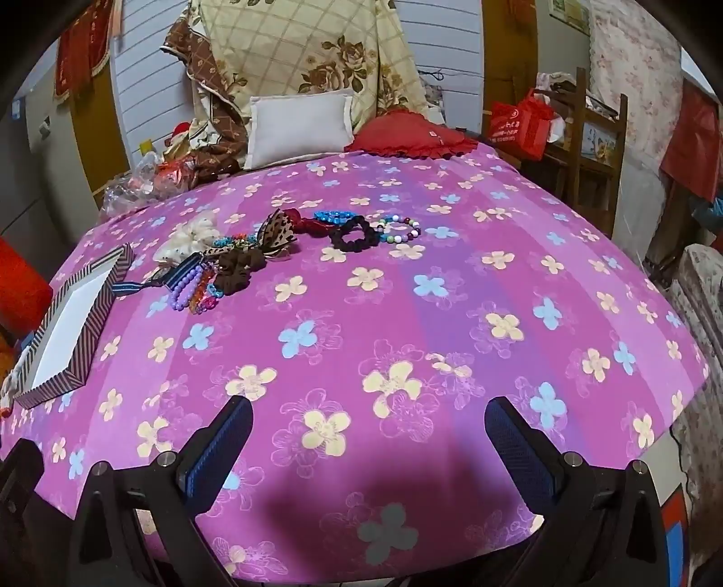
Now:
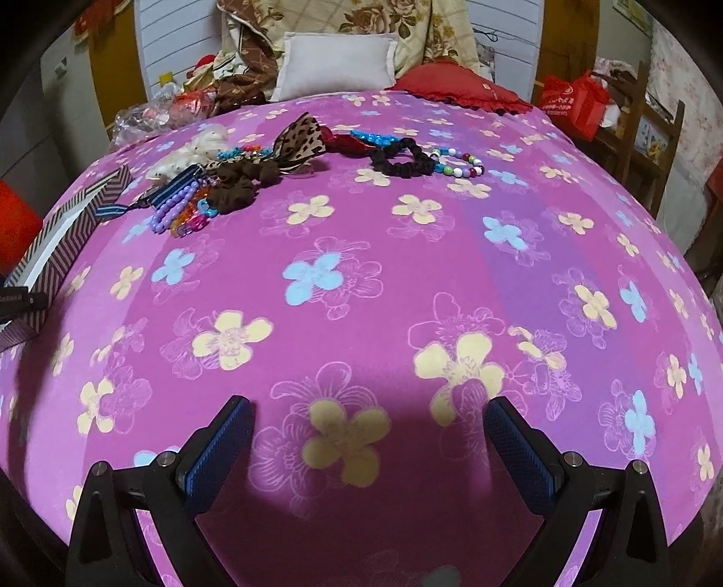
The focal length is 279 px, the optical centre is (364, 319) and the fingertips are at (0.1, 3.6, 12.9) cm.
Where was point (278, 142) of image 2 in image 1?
[260, 233]
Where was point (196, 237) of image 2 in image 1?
[211, 314]
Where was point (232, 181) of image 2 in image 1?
[230, 269]
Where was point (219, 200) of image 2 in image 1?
[224, 285]
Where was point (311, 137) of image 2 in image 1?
[284, 228]
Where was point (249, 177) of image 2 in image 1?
[242, 264]
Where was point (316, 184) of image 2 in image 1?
[292, 266]
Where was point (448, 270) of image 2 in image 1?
[385, 322]
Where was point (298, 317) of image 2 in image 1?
[291, 365]
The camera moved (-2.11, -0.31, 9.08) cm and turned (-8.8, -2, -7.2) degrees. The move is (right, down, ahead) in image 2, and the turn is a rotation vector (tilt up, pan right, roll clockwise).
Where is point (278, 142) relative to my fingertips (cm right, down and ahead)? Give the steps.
Same point in image 1: (260, 233)
Lens distortion: too large to triangulate
Estimated depth ≈ 22.0 cm
Right of the camera ≈ -8.3 cm
Down from the camera ≈ -17.1 cm
Offset = (right, down, depth) - fingertips = (-8.3, -17.1, 22.0) - (0.1, 3.6, 12.9) = (-8.4, -20.7, 9.1) cm
Between the fingers? no
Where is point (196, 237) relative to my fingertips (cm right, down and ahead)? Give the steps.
Same point in image 1: (211, 314)
Lens distortion: too large to triangulate
Estimated depth ≈ 19.0 cm
Right of the camera ≈ -13.7 cm
Down from the camera ≈ -6.7 cm
Offset = (right, down, depth) - fingertips = (-13.7, -6.7, 19.0) - (0.1, 3.6, 12.9) = (-13.8, -10.3, 6.1) cm
Between the fingers? no
